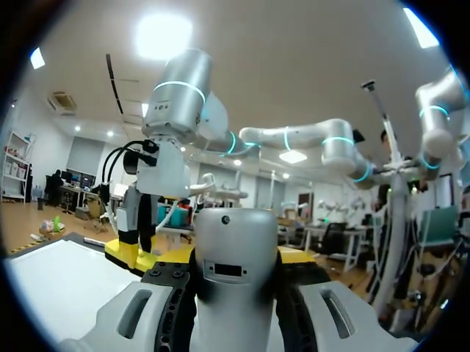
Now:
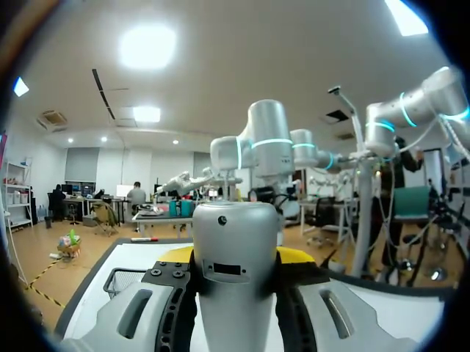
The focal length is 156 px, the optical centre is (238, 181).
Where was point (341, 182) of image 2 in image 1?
[353, 207]
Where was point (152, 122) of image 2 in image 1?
hidden
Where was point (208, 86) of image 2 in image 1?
[222, 90]
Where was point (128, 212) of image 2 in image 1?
hidden
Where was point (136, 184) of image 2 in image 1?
hidden
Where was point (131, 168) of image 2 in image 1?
hidden
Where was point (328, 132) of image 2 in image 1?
hidden
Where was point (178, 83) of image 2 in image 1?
hidden
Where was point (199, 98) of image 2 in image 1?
hidden
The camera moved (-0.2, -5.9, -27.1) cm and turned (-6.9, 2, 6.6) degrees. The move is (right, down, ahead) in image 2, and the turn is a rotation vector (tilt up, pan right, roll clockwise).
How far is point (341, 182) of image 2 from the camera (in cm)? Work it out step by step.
Same point in image 1: (353, 207)
Lens distortion: too large to triangulate
Estimated depth ≈ 278.5 cm
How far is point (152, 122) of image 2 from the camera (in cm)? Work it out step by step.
Same point in image 1: hidden, so can't triangulate
Estimated depth ≈ 309.2 cm
